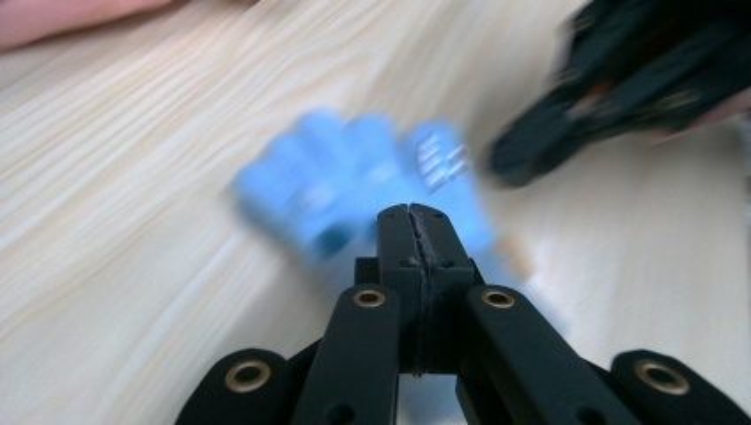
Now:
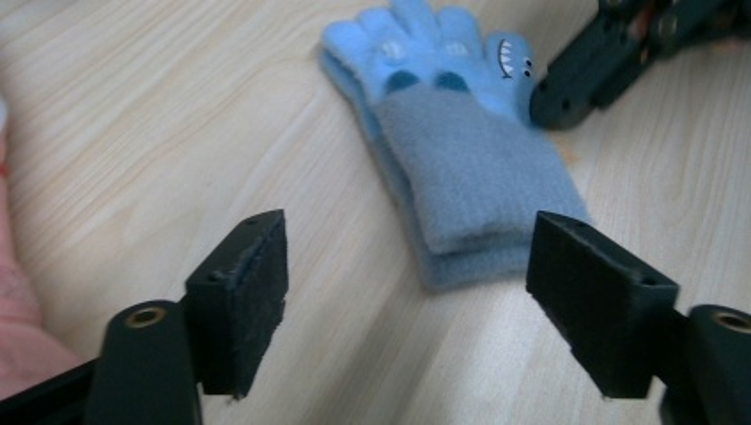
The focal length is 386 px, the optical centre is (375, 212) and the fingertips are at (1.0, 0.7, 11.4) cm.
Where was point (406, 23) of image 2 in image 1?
[323, 151]
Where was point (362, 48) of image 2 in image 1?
[281, 200]
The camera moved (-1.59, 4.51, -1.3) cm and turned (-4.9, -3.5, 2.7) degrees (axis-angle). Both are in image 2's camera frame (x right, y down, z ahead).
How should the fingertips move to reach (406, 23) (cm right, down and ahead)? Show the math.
Same point in image 1: (323, 151)
Lens distortion: small
Without the rotation = (323, 151) rotated by (4.9, 3.5, -2.7) degrees = (343, 119)
Shift in y = 119 - 23 = 96 px
Pixels from centre = 119 - 212 = -93 px
Depth = (focal length * move down - pixels from centre * move ahead) / shift = (386 * 4.51 - (-93) * (-1.3)) / 96 = (1740.86 - 120.9) / 96 = 1619.96 / 96 = 16.9 cm
Right of the camera = (x - centre x) * depth / focal length = (406 - 375) * 16.9 / 386 = 1.4 cm
Down from the camera = (y - centre y) * depth / focal length = (23 - 212) * 16.9 / 386 = -8.3 cm
Offset = (right, down, depth) - fingertips = (1.4, -8.3, 16.9) - (1.0, 0.7, 11.4) = (0.4, -9.0, 5.5) cm
Is that point where the fingertips would close? no
